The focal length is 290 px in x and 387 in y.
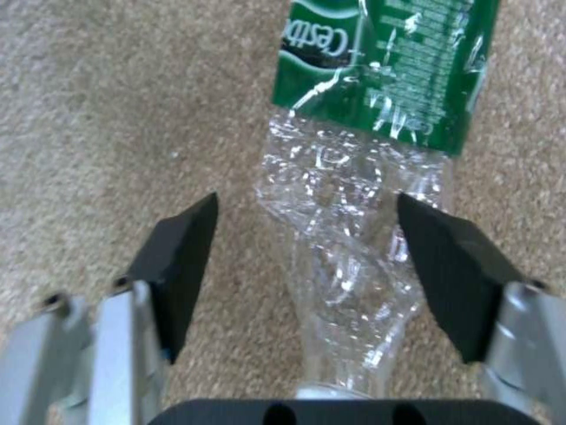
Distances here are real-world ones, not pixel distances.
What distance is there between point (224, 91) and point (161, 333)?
3.59 inches

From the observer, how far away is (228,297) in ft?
0.441

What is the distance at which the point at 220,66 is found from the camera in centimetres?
14.1

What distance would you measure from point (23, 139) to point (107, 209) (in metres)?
0.053

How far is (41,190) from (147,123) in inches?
2.36

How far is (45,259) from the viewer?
0.140 m

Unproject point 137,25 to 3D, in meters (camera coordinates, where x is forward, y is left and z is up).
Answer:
(0.146, 0.075, 0.072)

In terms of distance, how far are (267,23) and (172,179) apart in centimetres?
7.4

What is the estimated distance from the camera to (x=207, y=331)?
5.26 inches

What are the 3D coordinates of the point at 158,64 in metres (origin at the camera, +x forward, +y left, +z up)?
(0.143, 0.063, 0.056)

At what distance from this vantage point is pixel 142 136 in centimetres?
14.2

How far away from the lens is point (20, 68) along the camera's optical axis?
147mm

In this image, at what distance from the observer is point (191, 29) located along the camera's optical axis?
0.143 metres

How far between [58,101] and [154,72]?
52 mm

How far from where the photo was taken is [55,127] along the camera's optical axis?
0.145m

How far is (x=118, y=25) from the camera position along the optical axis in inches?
5.77

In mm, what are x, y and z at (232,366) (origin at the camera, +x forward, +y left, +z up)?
(132, 24, -54)
